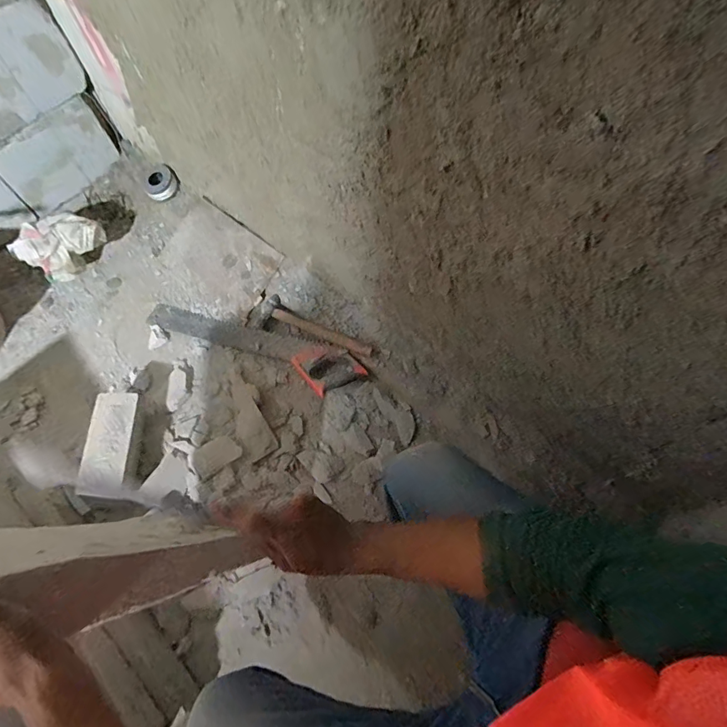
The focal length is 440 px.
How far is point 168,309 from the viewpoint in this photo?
43.24 inches

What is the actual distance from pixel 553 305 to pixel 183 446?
0.760m

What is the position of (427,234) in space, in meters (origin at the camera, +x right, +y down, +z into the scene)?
(0.092, -0.187, 0.639)

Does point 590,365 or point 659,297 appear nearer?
point 659,297

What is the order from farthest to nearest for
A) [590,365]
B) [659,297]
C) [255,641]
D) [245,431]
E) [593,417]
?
[245,431], [255,641], [593,417], [590,365], [659,297]

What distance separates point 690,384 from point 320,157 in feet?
1.919

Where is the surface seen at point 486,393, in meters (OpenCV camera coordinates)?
(0.240, 0.059, 0.859)

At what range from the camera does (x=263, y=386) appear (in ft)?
3.259

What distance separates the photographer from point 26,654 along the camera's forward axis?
13.11 inches

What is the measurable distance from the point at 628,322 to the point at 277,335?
74.0 centimetres

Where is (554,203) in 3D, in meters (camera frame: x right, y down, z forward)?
(0.195, -0.163, 0.451)

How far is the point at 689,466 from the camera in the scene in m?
0.614

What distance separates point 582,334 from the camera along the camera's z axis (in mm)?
574

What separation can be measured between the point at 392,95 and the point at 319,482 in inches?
27.53

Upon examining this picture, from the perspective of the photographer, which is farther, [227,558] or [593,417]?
[593,417]

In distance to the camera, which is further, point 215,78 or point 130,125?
point 130,125

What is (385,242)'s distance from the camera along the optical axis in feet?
2.381

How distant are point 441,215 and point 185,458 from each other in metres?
0.699

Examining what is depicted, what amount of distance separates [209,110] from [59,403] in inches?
28.03

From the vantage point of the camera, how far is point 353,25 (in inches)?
18.10

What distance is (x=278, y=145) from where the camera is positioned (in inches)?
28.82

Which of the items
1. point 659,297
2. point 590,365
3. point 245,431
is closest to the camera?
point 659,297

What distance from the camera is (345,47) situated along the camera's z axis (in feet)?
1.607
